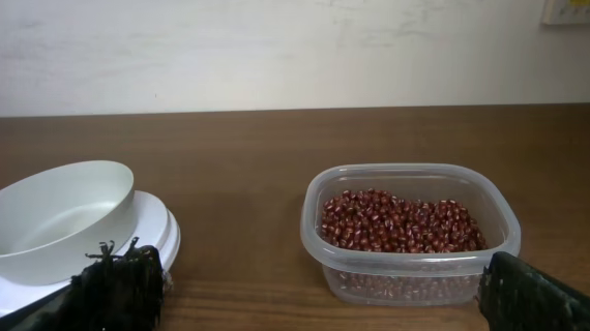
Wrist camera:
Query: In a straight line, how far is the bowl located at (66,211) from the fingertips?
Result: It's 0.338 metres.
